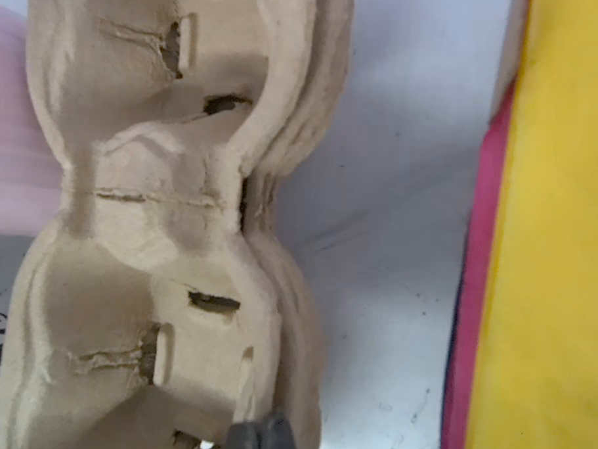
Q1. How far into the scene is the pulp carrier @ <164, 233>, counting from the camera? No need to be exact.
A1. The pulp carrier @ <164, 233> sits about 11 centimeters away.

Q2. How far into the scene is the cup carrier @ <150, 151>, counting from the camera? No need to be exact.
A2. The cup carrier @ <150, 151> sits about 11 centimeters away.

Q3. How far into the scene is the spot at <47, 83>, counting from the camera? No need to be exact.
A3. The spot at <47, 83> sits about 13 centimeters away.

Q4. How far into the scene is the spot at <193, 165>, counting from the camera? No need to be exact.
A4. The spot at <193, 165> sits about 11 centimeters away.

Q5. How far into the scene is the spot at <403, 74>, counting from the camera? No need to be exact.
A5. The spot at <403, 74> sits about 15 centimeters away.

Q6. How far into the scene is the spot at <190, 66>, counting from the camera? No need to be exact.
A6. The spot at <190, 66> sits about 14 centimeters away.

